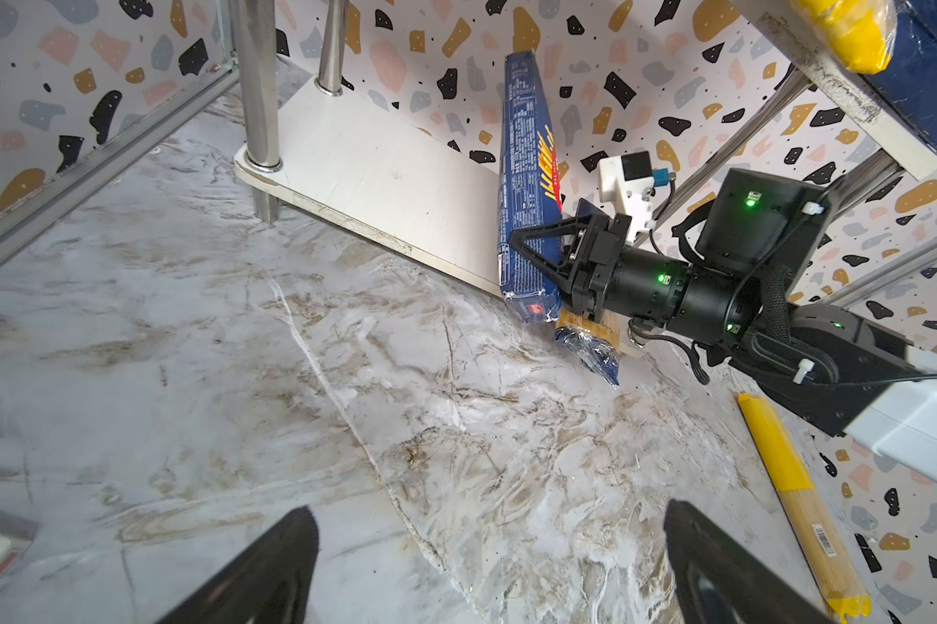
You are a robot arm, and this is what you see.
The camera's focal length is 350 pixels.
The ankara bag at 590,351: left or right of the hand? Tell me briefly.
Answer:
That's right.
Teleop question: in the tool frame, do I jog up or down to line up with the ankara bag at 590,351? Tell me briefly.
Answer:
It's down in the gripper's frame.
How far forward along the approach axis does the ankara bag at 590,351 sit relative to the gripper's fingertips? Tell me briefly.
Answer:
26.7 cm along the approach axis.
